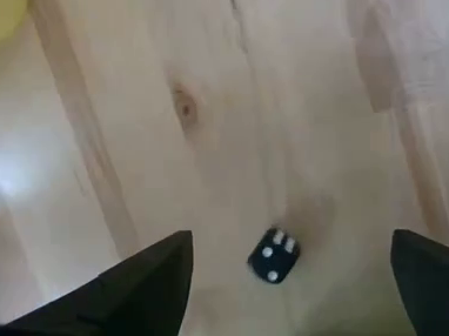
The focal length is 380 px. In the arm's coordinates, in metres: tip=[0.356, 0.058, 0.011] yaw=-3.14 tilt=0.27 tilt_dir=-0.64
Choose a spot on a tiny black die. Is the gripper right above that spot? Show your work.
Tiny black die: pixel (275, 254)
Where the gripper would land: (304, 222)
Gap right in the image ≈ -0.008 m
Gap up in the image ≈ -0.008 m
Image right, in the arm's axes = (cos(yaw), sin(yaw)) = (cos(-3.14), sin(-3.14)) = (-1.000, -0.002)
Image up, in the arm's axes = (-sin(yaw), cos(yaw)) = (0.002, -1.000)
Move = gap right · image right + gap up · image up = -0.008 · (-1.000, -0.002) + (-0.008) · (0.002, -1.000) = (0.008, 0.008) m
New position = tip + move = (0.356, 0.058) + (0.008, 0.008) = (0.364, 0.066) m
Length of the move = √(0.008² + 0.008²) = 0.011 m
Lined up (within 0.02 m)? 0.011 < 0.02, so yes
